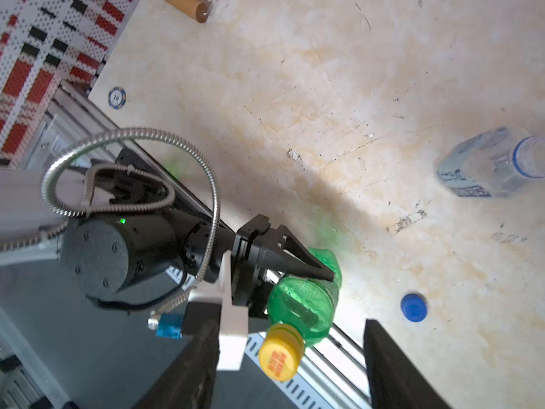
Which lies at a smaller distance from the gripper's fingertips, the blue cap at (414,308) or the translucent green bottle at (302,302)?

The translucent green bottle

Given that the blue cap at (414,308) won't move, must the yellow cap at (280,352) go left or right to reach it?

Right

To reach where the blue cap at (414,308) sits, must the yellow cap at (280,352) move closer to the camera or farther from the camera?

Farther

